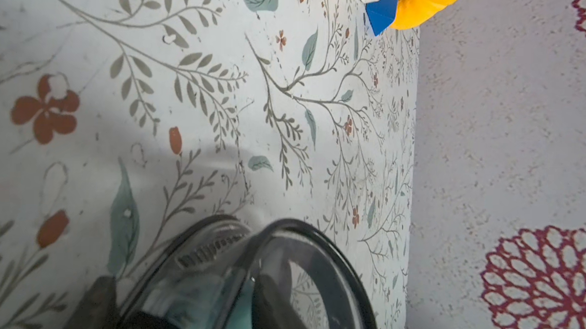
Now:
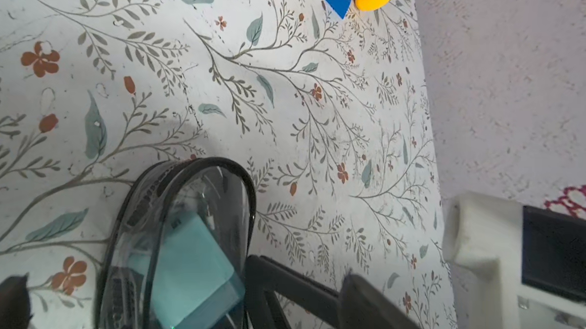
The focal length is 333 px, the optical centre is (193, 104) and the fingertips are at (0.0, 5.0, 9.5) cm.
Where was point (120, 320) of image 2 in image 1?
out of view
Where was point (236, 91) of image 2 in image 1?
[286, 134]
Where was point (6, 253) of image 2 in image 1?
out of view
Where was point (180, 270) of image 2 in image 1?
out of view
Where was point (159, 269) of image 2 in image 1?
out of view
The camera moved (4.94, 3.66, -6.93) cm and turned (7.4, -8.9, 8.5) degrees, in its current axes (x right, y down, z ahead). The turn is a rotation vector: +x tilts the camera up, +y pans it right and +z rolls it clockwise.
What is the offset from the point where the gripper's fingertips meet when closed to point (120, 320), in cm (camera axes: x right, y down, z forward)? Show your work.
In image 1: out of view, so can't triangulate
Depth ≈ 13.9 cm
Right of the camera ≈ -3.0 cm
Down from the camera ≈ 8.5 cm
Offset = (right, down, depth) - fingertips = (-3.0, 8.5, 13.9) - (0.0, 5.0, 9.5) = (-3.0, 3.5, 4.4) cm
Would the fingertips close on that exact spot? no
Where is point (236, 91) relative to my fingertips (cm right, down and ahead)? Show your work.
In image 1: (286, 134)
Lens distortion: small
Without the rotation = (286, 134) rotated by (-7.4, 8.9, -8.5) degrees = (354, 162)
Shift in x = 354 - 236 = 118 px
Pixels from centre = 354 - 193 = 161 px
Depth = (focal length · move right - pixels from centre · move ahead) / shift = (333 · 4.94 - 161 · (-6.93)) / 118 = (1645.02 - (-1115.73)) / 118 = 2760.75 / 118 = 23.4 cm
Right of the camera = (x - centre x) · depth / focal length = (236 - 193) · 23.4 / 333 = 3.0 cm
Down from the camera = (y - centre y) · depth / focal length = (91 - 104) · 23.4 / 333 = -0.9 cm
Offset = (right, down, depth) - fingertips = (3.0, -0.9, 23.4) - (0.0, 5.0, 9.5) = (3.0, -5.9, 13.9) cm
Would the fingertips close on that exact spot? no
